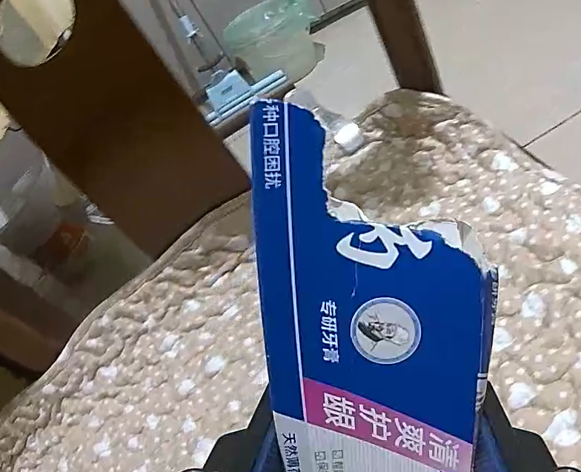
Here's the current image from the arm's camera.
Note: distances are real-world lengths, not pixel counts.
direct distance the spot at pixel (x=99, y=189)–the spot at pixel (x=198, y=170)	2.6 inches
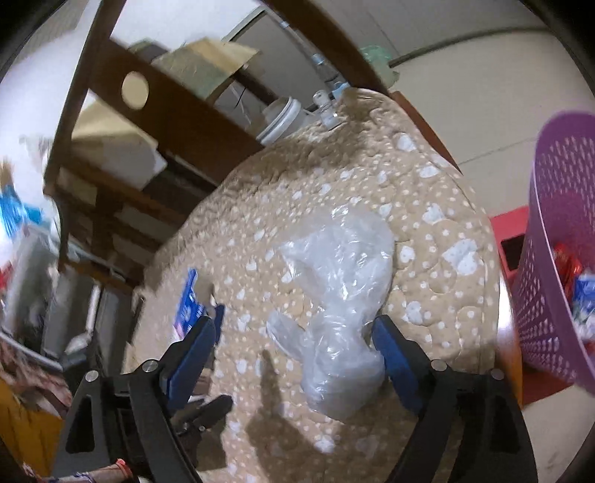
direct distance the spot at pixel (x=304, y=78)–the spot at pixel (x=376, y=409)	57.6 inches
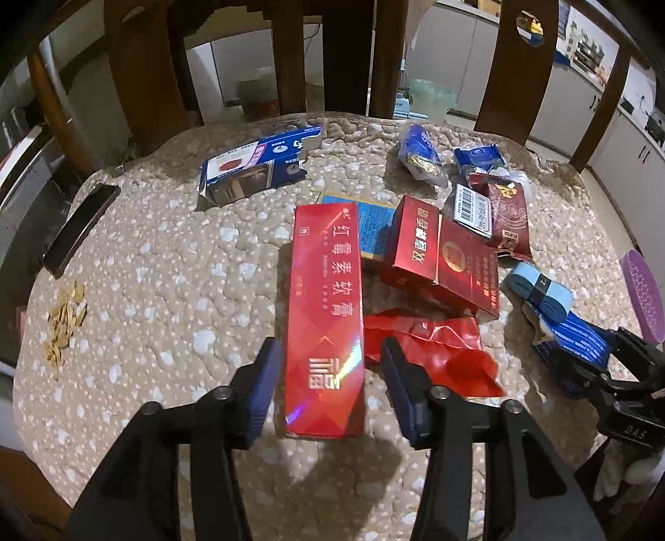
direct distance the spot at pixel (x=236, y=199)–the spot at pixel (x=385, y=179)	5.9 inches
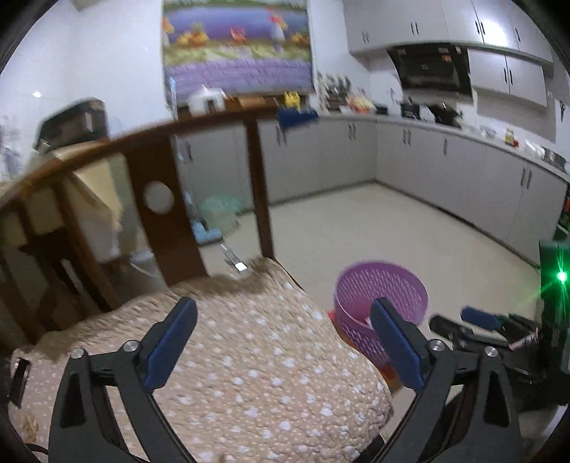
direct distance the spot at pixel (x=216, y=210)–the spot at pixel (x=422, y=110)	84.3 inches
